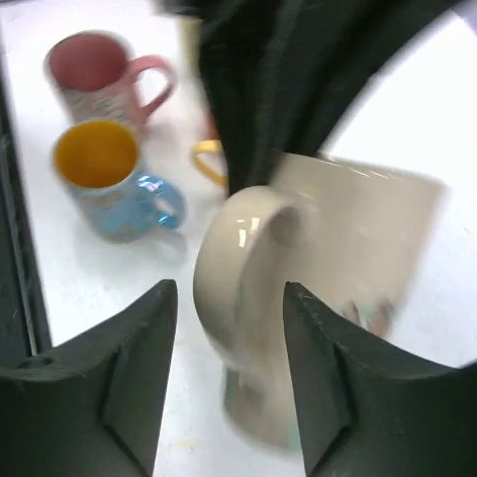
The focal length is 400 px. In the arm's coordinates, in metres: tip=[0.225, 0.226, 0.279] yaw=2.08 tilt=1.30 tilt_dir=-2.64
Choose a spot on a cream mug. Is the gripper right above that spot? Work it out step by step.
Cream mug: at (342, 227)
Where the gripper would land: (229, 291)
Error right in the image ≈ 0.043 m
Error up in the image ≈ 0.023 m
Image right, in the arm's axes = (cos(yaw), sin(yaw)) = (cos(2.08), sin(2.08)) = (-0.487, 0.873)
Image up, in the arm's axes = (-sin(yaw), cos(yaw)) = (-0.873, -0.487)
Move = error right × image right + error up × image up = 0.043 × (-0.487, 0.873) + 0.023 × (-0.873, -0.487) = (-0.041, 0.026) m
New position = tip + move = (0.225, 0.226) + (-0.041, 0.026) = (0.184, 0.252) m
Length of the move = √((-0.041)² + 0.026²) = 0.049 m
Lined up (within 0.02 m)? 0.049 ≥ 0.02, so no
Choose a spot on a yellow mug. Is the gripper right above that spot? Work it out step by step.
Yellow mug: at (206, 146)
Where the gripper would land: (229, 291)
Error right in the image ≈ -0.022 m
Error up in the image ≈ 0.211 m
Image right, in the arm's axes = (cos(yaw), sin(yaw)) = (cos(2.08), sin(2.08)) = (-0.487, 0.873)
Image up, in the arm's axes = (-sin(yaw), cos(yaw)) = (-0.873, -0.487)
Move = error right × image right + error up × image up = -0.022 × (-0.487, 0.873) + 0.211 × (-0.873, -0.487) = (-0.173, -0.122) m
New position = tip + move = (0.225, 0.226) + (-0.173, -0.122) = (0.052, 0.104) m
Length of the move = √((-0.173)² + (-0.122)²) = 0.212 m
Lined up (within 0.02 m)? 0.212 ≥ 0.02, so no
